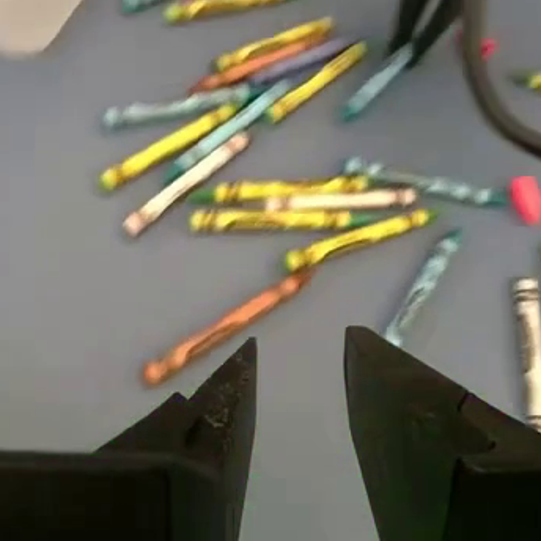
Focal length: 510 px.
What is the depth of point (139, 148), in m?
0.265
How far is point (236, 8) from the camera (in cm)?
31.1
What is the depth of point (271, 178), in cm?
26.6
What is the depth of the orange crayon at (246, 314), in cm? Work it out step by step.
Actual size ~ 9.1 cm
Opposite edges: (142, 379), (312, 274)
Apparent size = sqrt((312 - 142)**2 + (379 - 274)**2) = 200 px
Distance = focal length * actual size / apparent size = 510 * 9.1 / 200 = 23.2 cm
